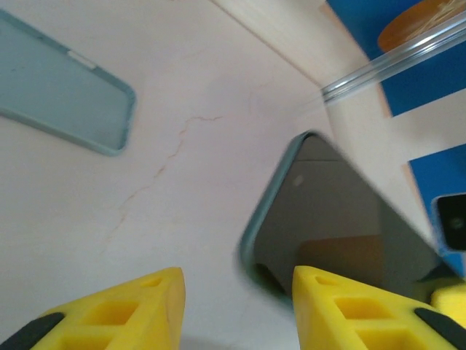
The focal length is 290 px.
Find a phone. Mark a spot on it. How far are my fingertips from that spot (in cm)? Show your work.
Where the fingertips would meet: pixel (238, 281), depth ~ 9.4 cm
Phone: pixel (448, 207), depth ~ 20.8 cm
Ahead = object depth - fingertip depth = 20.8 - 9.4 = 11.4 cm
Right of the fingertips ~ 15.7 cm
Down from the fingertips ~ -1.1 cm
Straight-line distance = sqrt(ahead**2 + right**2 + down**2) = sqrt(11.4**2 + 15.7**2 + (-1.1)**2) = 19.4 cm
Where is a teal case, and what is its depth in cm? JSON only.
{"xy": [54, 90], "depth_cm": 21.8}
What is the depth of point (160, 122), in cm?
29.2
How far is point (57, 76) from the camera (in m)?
0.223
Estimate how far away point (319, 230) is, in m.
0.111
